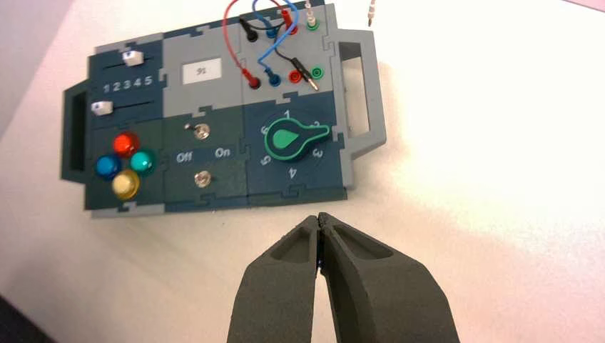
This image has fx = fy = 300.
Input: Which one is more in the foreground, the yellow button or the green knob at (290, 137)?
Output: The green knob is nearer the lens.
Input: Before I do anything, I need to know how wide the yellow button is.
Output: Maybe 1.2 inches.
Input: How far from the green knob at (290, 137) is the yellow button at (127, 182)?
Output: About 7.8 inches.
